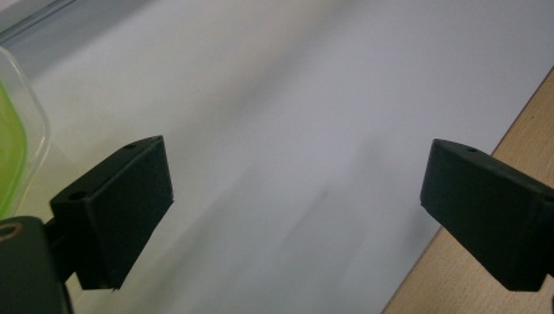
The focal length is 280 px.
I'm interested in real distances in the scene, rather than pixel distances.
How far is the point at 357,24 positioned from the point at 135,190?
6.11 inches

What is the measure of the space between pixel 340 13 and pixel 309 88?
0.06m

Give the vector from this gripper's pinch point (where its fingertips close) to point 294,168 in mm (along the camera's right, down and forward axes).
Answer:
(-2, 3, 21)

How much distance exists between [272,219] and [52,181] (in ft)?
0.35

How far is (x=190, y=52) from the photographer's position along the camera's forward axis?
6.48 inches

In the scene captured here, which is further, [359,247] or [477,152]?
[359,247]

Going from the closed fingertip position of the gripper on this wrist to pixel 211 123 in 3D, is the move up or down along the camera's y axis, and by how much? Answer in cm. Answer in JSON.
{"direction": "up", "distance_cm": 1.9}

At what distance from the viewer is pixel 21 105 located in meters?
0.15

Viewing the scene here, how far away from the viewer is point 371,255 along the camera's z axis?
11.5 centimetres

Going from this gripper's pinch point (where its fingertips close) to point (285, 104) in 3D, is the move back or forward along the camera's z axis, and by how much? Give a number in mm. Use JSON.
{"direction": "forward", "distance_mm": 36}

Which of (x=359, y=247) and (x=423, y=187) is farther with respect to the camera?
(x=359, y=247)

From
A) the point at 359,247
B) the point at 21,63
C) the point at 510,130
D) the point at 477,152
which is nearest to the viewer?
the point at 477,152

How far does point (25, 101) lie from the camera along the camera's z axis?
15.4cm

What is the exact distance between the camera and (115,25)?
17.6 centimetres

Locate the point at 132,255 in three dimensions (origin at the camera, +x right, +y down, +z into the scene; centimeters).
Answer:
(-3.9, 2.6, 7.6)

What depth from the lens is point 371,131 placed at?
140mm

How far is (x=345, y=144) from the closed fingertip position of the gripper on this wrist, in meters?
0.04

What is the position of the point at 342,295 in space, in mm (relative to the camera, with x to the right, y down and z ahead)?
(25, 53, 109)

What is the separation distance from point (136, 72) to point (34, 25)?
0.272 ft

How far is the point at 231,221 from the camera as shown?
0.403ft

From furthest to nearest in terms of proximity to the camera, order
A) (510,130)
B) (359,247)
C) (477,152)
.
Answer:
1. (510,130)
2. (359,247)
3. (477,152)

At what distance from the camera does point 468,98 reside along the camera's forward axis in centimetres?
14.6

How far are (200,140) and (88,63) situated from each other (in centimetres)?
8.9

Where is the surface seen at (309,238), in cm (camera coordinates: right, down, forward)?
(1.3, 3.4, 11.9)

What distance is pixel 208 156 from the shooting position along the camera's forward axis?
0.14 meters

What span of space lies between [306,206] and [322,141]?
0.108ft

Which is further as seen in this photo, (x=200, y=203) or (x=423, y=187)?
(x=200, y=203)
